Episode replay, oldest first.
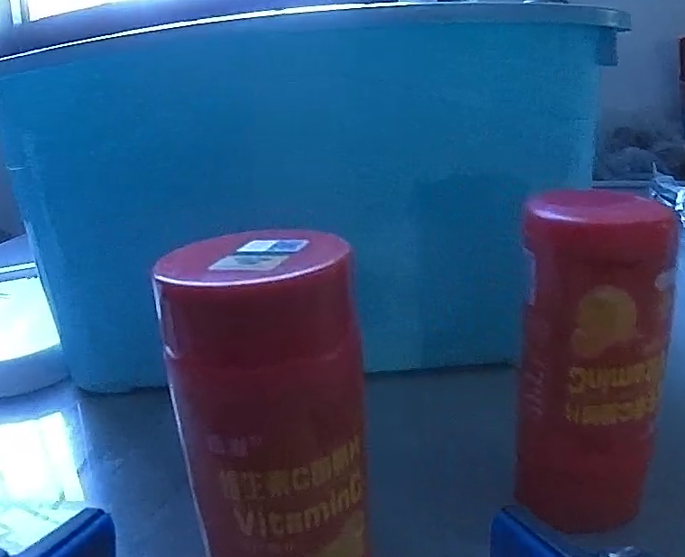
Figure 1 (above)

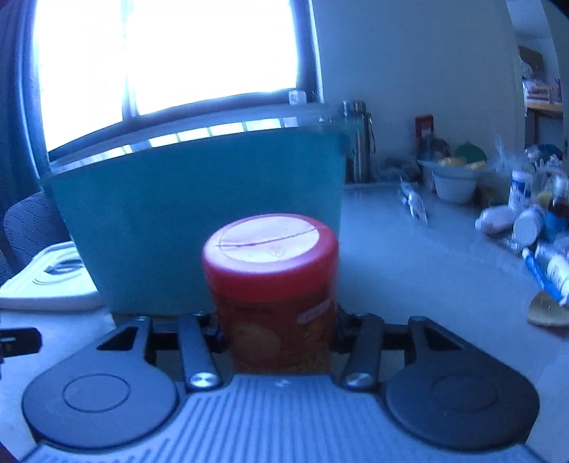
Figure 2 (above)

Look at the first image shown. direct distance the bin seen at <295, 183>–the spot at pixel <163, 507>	0.14 m.
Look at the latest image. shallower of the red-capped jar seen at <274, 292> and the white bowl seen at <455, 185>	The red-capped jar.
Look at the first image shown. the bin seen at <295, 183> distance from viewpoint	0.28 m.
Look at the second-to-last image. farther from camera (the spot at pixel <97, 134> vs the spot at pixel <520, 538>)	The spot at pixel <97, 134>.
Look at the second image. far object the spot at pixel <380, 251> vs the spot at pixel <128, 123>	The spot at pixel <128, 123>.
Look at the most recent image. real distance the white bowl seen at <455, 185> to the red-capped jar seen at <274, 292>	0.57 m.
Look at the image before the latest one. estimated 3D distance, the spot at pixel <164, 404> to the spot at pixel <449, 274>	0.15 m.
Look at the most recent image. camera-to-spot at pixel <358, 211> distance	0.50 m.
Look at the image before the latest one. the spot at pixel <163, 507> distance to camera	0.23 m.
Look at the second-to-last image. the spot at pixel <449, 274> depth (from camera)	0.30 m.
